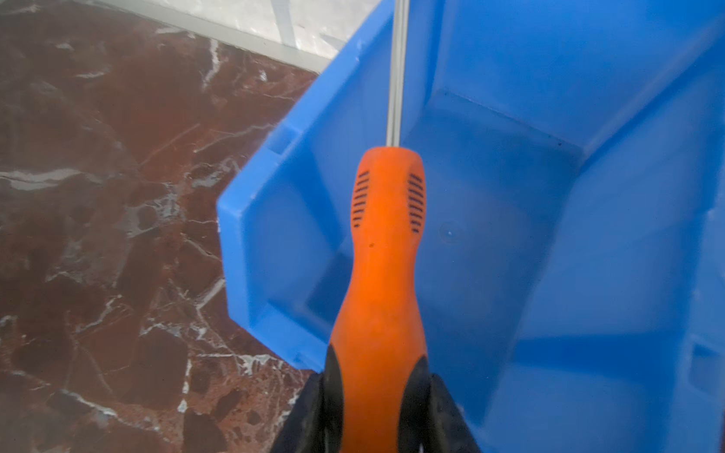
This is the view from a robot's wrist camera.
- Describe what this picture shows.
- A gripper holds an orange-handled tool with a thin metal shaft over a blue plastic bin on a reddish-brown marbled surface.
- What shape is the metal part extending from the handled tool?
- Long, thin and straight
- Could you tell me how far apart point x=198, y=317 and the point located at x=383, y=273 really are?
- 176 millimetres
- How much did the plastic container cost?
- The photo can't show what the container cost.
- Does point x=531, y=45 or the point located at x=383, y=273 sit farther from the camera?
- point x=531, y=45
